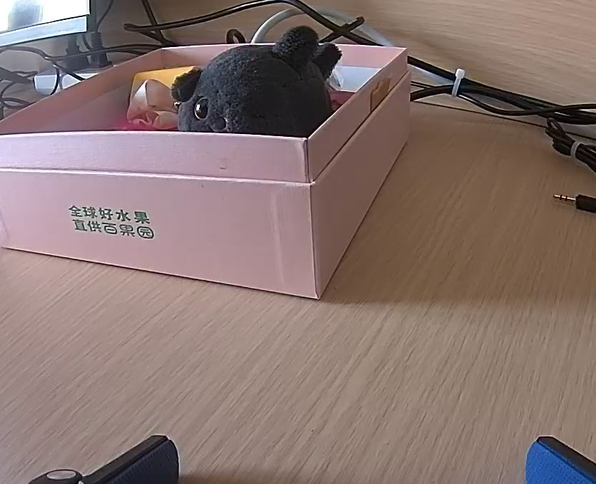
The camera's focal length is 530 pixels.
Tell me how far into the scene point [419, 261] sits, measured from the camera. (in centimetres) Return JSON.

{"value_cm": 23.7}

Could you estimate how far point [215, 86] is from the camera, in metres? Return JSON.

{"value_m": 0.217}

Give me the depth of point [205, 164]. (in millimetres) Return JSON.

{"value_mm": 200}

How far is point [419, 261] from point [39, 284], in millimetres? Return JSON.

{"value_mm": 183}

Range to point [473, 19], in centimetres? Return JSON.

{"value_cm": 38.9}

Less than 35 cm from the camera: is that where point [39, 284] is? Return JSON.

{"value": true}

